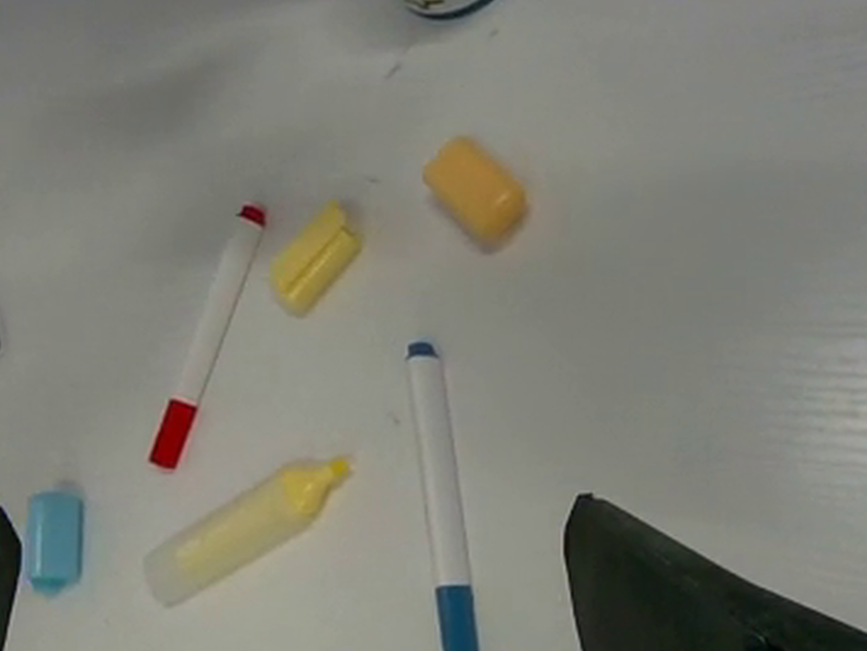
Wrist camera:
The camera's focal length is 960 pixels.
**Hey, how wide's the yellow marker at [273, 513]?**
24 mm

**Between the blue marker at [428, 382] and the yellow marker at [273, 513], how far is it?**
80 mm

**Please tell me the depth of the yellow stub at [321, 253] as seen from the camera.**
393 mm

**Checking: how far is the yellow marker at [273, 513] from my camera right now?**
378 mm

